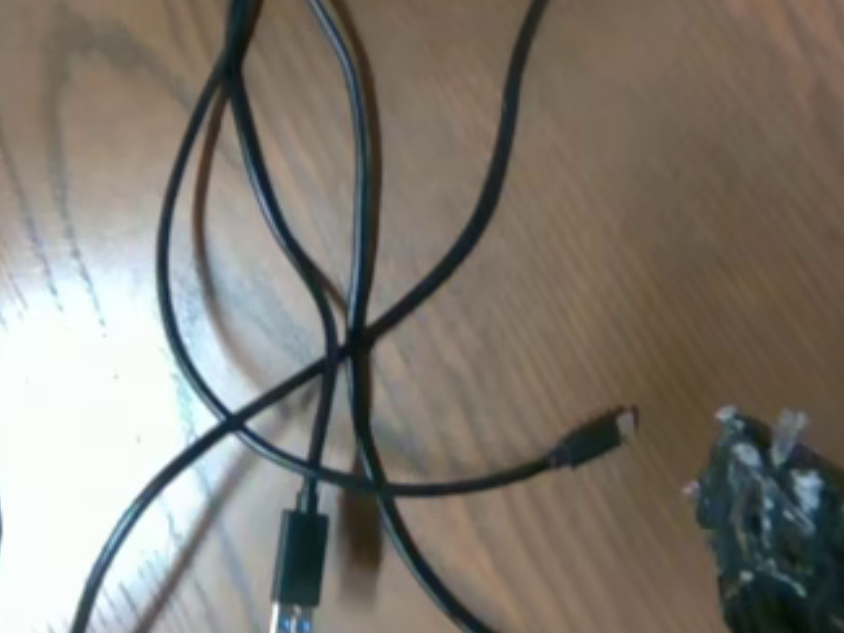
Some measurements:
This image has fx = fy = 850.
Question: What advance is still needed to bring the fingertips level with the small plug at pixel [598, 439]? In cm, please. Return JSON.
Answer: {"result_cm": 15.7}

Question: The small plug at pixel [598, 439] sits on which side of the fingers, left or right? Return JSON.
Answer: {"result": "right"}

